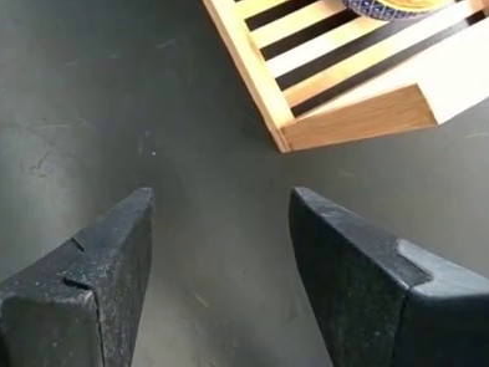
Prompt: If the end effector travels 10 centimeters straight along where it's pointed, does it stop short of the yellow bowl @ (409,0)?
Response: Yes.

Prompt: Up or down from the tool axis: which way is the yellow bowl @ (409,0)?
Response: Up.

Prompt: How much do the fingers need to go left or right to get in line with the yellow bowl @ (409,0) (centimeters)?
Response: Right by 12.5 centimeters.

